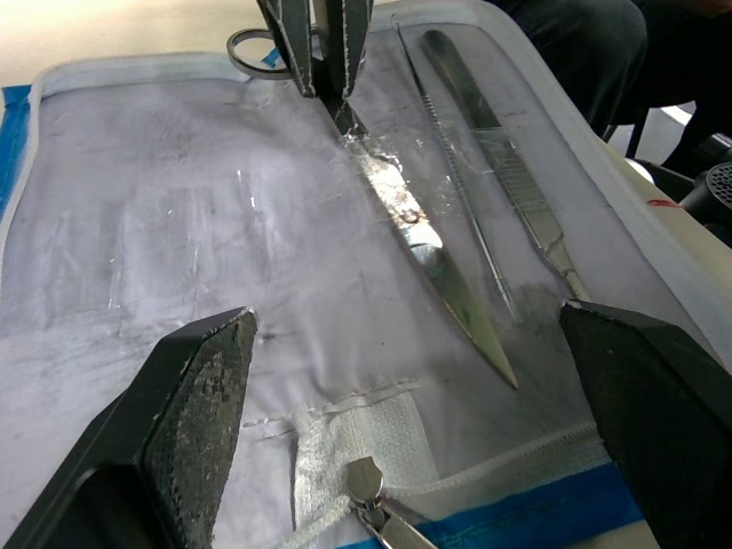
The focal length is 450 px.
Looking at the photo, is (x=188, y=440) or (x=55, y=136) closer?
(x=188, y=440)

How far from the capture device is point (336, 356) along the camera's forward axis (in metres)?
0.106

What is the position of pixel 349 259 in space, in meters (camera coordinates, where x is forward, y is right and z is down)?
(0.124, -0.004, -0.003)

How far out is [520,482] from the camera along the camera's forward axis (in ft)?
0.289

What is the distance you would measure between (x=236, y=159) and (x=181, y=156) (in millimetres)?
18

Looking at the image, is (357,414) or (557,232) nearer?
(357,414)

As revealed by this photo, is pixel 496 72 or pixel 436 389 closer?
pixel 436 389

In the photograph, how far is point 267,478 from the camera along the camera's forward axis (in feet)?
0.291

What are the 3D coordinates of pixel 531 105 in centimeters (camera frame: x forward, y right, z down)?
(14.8, 5.5, -5.5)

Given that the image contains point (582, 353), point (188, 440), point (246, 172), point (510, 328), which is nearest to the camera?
point (188, 440)

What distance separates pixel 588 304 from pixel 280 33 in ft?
0.340

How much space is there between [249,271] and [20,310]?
0.055 m

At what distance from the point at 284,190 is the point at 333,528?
3.56 inches

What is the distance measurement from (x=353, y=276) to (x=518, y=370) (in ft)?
0.155

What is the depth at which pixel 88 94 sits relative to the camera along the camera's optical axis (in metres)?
0.151

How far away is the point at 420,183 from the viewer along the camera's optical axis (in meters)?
0.134

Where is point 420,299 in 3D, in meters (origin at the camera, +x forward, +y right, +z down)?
(0.114, 0.014, 0.007)

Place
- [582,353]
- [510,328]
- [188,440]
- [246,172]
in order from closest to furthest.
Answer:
[188,440] → [582,353] → [510,328] → [246,172]

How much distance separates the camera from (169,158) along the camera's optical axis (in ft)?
0.458

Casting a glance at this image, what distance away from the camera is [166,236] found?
0.402ft

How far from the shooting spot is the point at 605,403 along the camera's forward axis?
8.0cm

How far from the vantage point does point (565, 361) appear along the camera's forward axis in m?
0.101

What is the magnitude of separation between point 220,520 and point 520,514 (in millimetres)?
57
